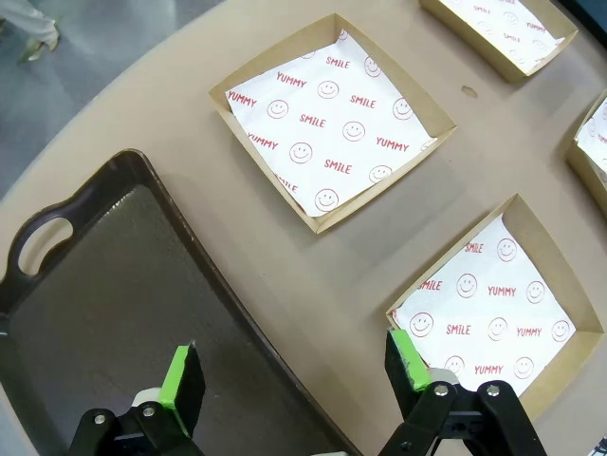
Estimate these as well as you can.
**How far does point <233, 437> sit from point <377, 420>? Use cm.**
That's roughly 11.2 centimetres.

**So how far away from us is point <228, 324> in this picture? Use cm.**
I'd say 24.8 centimetres.

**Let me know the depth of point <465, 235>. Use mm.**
239 millimetres, roughly.

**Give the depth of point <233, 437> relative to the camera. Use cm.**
That's 23.4 centimetres.

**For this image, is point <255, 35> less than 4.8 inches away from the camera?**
No.

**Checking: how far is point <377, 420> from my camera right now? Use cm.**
It's about 23.1 centimetres away.

